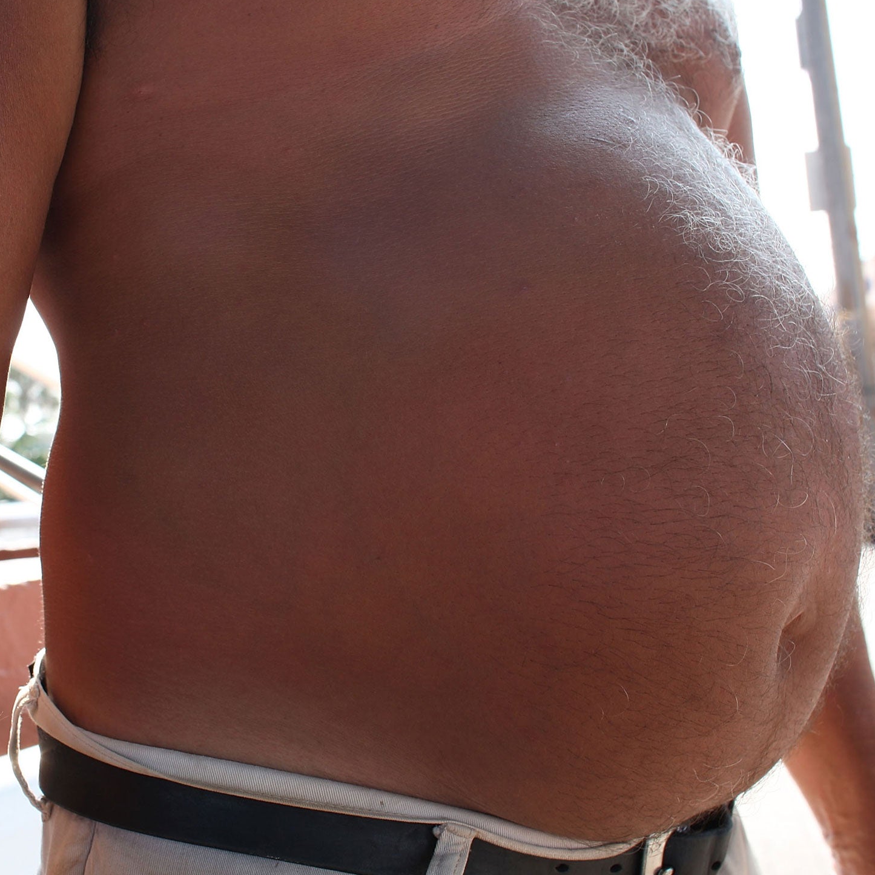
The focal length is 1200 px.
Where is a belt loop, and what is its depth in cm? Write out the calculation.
Position in the image: (17, 730)
Edges: (31, 805), (40, 650)
Size in pixels = sqrt((40 - 31)^2 + (805 - 650)^2) = 155 px
Actual size: about 6.3 cm
Distance = focal length * actual size / size in pixels = 1200 * 6.3 / 155 = 48.8 cm
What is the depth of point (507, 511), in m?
0.418
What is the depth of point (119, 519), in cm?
43.4
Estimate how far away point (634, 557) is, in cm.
41.7
